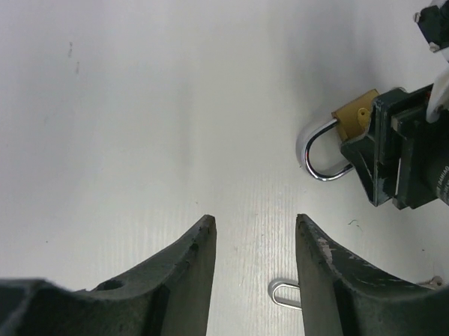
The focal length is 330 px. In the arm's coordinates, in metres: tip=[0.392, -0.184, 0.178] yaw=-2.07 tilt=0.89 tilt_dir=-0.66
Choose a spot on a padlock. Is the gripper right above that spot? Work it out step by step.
Padlock: pixel (353, 120)
Going straight down, the gripper lands at: (222, 198)
Offset right in the image: about 0.128 m
Offset up in the image: about 0.077 m
Image right, in the arm's axes = (cos(yaw), sin(yaw)) = (cos(-2.07), sin(-2.07)) = (-0.479, -0.878)
Image up, in the arm's axes = (-sin(yaw), cos(yaw)) = (0.878, -0.479)
Move = offset right * image right + offset up * image up = 0.128 * (-0.479, -0.878) + 0.077 * (0.878, -0.479) = (0.006, -0.149) m
New position = tip + move = (0.392, -0.184) + (0.006, -0.149) = (0.398, -0.333) m
Length of the move = sqrt(0.006^2 + (-0.149)^2) = 0.149 m
Lined up (within 0.02 m)? 0.149 >= 0.02, so no
